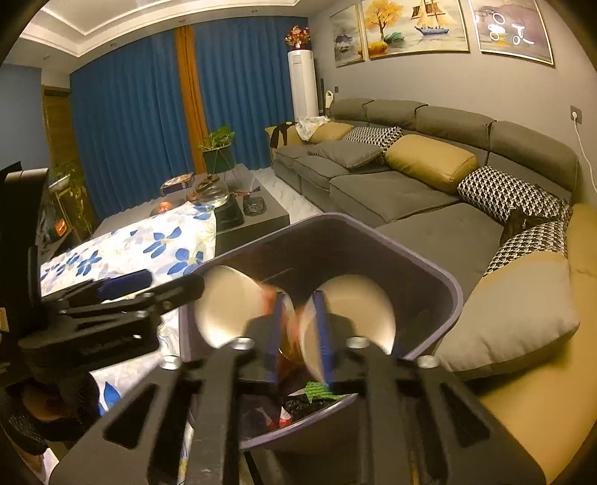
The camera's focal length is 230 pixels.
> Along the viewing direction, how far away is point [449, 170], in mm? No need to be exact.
Roughly 1049 millimeters.
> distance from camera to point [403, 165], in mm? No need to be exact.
Roughly 1373 millimeters.
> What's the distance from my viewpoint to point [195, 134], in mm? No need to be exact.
Somewhere near 2661 millimeters.
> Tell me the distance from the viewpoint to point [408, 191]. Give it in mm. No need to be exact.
1145 millimeters, roughly.
